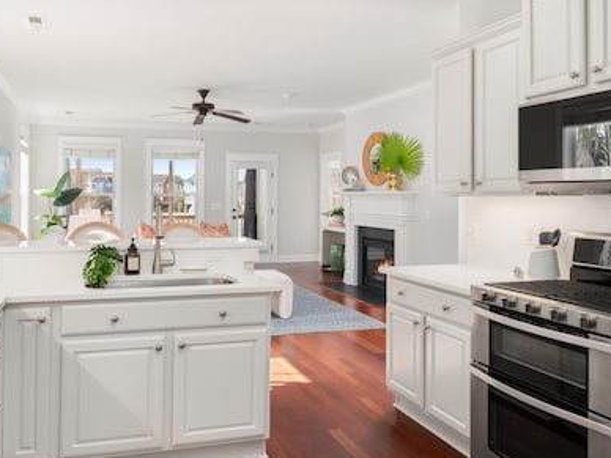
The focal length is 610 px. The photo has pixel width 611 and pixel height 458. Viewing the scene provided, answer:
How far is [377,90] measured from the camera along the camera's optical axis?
761cm

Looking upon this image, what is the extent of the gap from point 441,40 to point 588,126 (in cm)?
282

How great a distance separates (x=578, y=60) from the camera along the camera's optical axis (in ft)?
8.91

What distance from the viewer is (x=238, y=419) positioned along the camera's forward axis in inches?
110

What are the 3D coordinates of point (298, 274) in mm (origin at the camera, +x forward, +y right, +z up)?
(9664, -124, -727)

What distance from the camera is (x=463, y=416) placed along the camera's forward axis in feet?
9.65

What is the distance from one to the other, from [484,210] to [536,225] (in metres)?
0.45

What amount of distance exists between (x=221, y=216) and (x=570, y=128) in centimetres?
855

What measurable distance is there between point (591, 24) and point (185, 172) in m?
8.73

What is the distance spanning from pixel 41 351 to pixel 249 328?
914 mm

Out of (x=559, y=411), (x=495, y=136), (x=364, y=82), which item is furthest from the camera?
(x=364, y=82)

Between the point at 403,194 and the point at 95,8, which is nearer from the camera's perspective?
the point at 95,8

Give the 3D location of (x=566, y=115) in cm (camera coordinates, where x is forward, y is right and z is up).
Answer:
(276, 111, 48)

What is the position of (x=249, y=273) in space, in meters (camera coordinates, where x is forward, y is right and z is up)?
(3.38, -0.31, -0.25)

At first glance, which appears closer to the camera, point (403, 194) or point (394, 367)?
point (394, 367)

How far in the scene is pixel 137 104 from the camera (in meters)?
8.43

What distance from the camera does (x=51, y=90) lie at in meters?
7.30

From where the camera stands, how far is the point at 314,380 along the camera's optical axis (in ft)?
13.8

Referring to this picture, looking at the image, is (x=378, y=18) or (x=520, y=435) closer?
(x=520, y=435)

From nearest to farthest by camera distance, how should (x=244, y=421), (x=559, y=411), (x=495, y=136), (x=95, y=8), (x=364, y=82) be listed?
(x=559, y=411), (x=244, y=421), (x=495, y=136), (x=95, y=8), (x=364, y=82)

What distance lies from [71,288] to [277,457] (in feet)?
4.22

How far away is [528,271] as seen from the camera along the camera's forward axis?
10.3ft

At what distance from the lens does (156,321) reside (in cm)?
263
